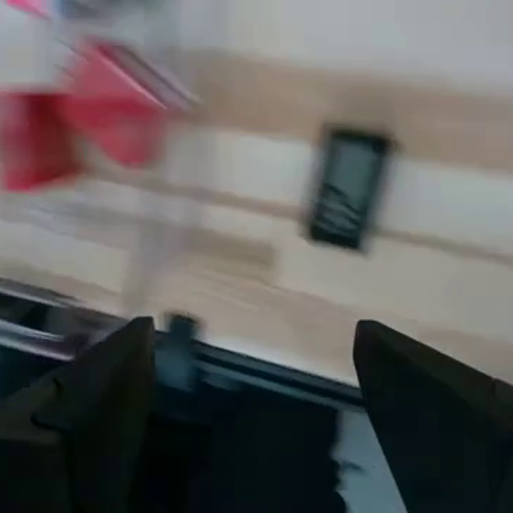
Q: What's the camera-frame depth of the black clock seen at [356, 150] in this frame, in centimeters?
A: 23.5 cm
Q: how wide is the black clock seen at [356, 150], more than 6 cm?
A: no
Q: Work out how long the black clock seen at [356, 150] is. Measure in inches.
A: 2.3 in
